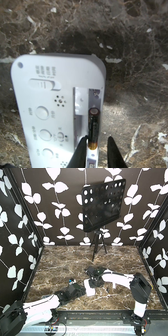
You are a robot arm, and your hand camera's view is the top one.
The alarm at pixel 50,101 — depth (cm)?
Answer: I'd say 8.1 cm.
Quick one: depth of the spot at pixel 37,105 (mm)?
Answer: Roughly 85 mm from the viewpoint.
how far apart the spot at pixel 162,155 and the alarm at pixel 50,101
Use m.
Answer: Just about 0.174 m.
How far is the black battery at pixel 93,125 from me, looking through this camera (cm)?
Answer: It's about 7.9 cm away.
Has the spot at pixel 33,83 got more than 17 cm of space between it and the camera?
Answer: no
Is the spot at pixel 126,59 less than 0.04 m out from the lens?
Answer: no
